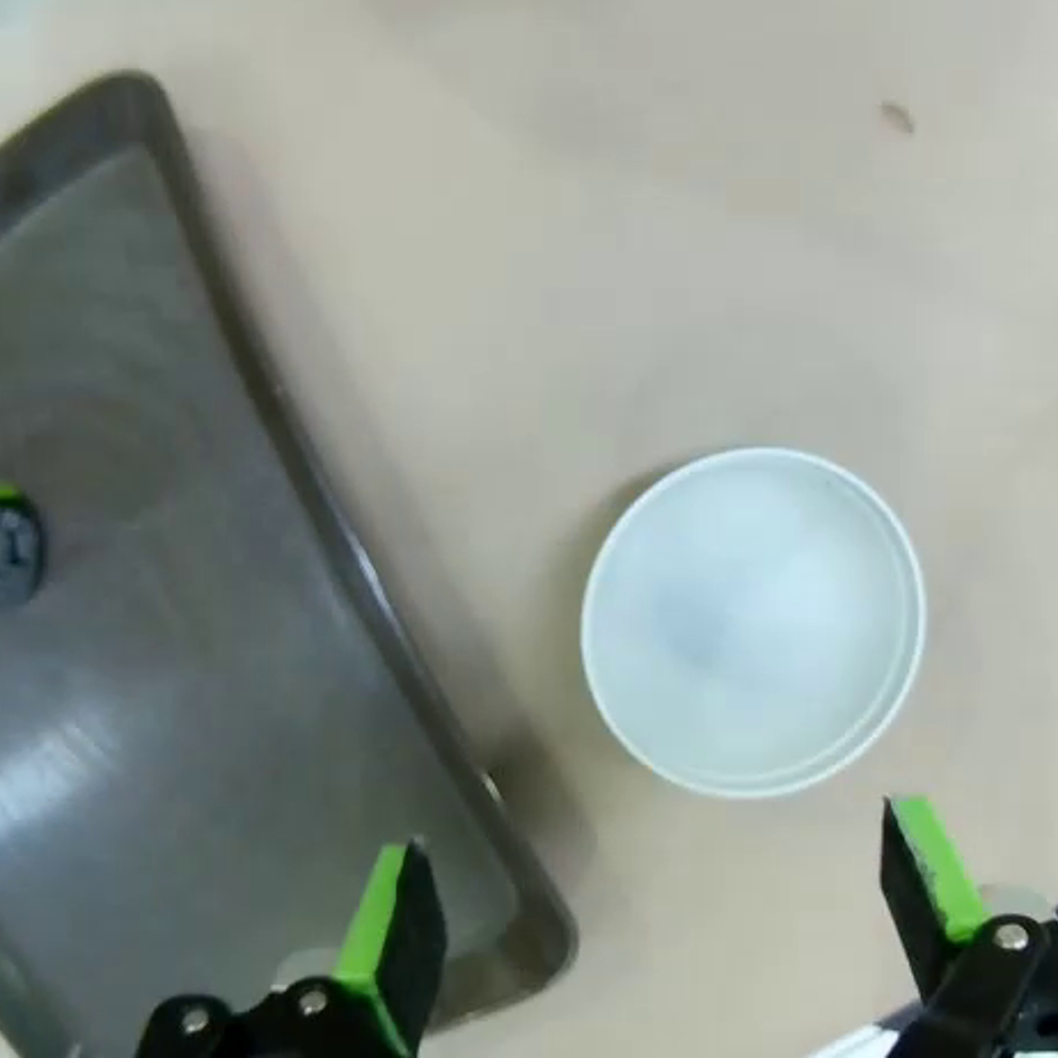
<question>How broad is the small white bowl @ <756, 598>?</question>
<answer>4.7 inches</answer>
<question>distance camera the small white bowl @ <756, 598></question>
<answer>11.3 inches</answer>
